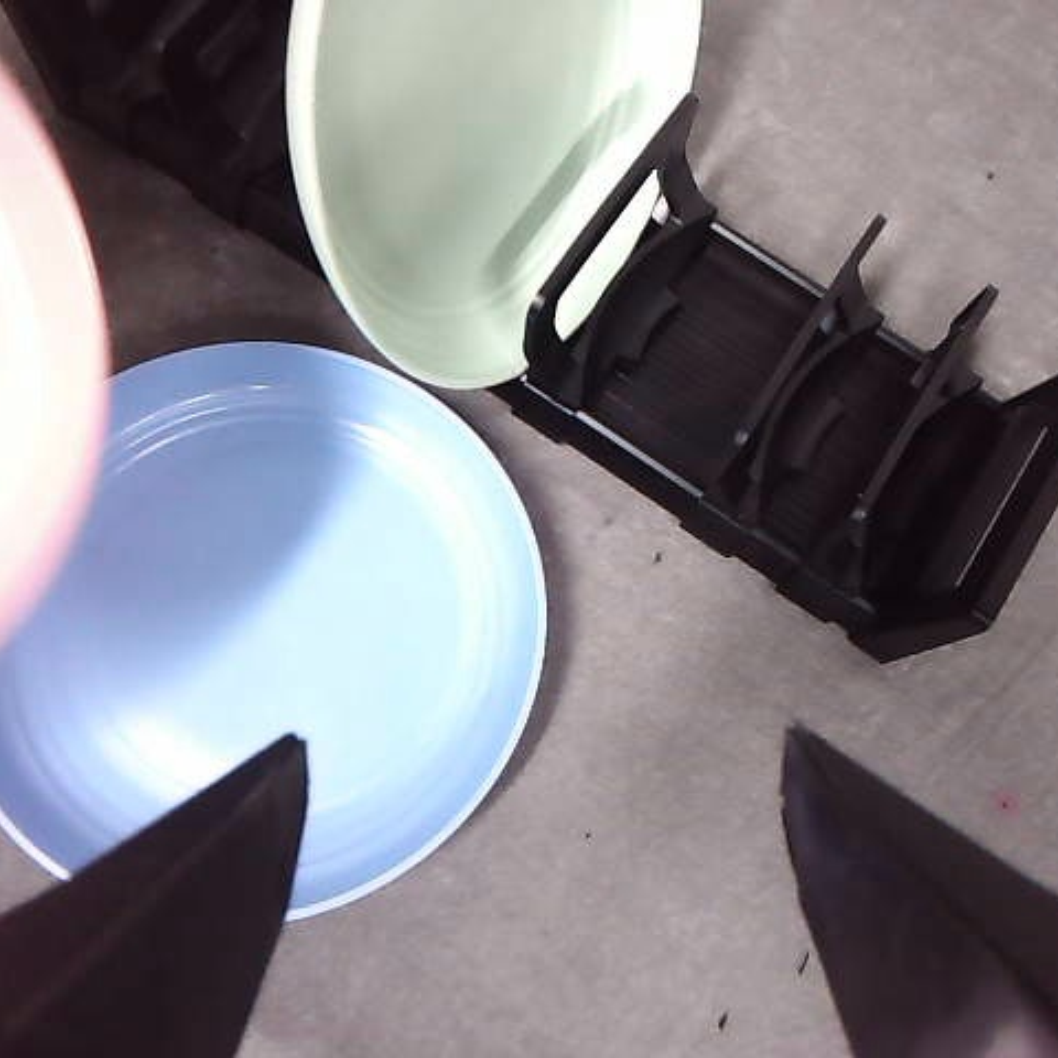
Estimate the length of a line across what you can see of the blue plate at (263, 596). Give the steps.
Real size ≈ 17.4 cm
Opposite edges: (74, 547), (503, 768)
Size in the image = sqrt((503 - 74)^2 + (768 - 547)^2) = 483 px
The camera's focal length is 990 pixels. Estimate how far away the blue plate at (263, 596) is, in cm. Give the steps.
Depth = focal length * real size / size in the image = 990 * 17.4 / 483 = 35.7 cm
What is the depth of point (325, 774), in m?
0.348
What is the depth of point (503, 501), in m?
0.367
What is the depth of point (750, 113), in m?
0.447
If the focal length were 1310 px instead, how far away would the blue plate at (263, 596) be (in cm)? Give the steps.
Depth = focal length * real size / size in the image = 1310 * 17.4 / 483 = 47.2 cm
